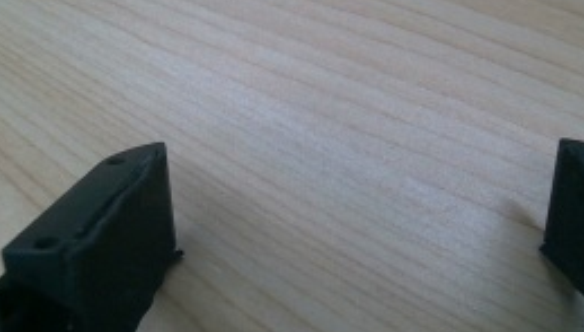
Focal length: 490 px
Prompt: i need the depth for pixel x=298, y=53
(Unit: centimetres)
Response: Roughly 12.6cm from the viewpoint.

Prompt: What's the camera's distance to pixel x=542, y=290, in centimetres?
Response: Looks like 9.8cm.

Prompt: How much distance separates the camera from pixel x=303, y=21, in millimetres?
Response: The camera is 130mm from pixel x=303, y=21.

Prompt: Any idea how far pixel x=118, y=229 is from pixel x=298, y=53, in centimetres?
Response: Just about 7.2cm.

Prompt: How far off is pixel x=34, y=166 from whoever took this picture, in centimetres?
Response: Maybe 11.5cm.

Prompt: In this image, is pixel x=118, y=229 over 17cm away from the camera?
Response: No.

